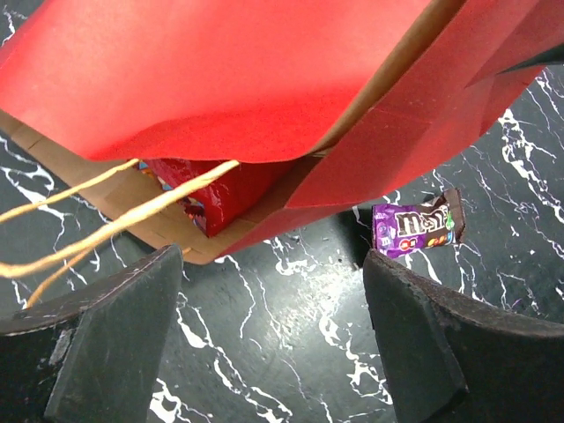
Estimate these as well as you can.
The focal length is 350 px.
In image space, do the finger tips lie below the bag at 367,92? yes
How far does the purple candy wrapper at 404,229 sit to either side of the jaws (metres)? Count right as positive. 0.125
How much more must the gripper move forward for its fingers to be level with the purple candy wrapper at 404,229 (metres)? 0.123
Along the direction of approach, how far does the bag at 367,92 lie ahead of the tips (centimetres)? 2.6
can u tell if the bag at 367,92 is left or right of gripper right
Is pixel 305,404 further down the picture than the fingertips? yes
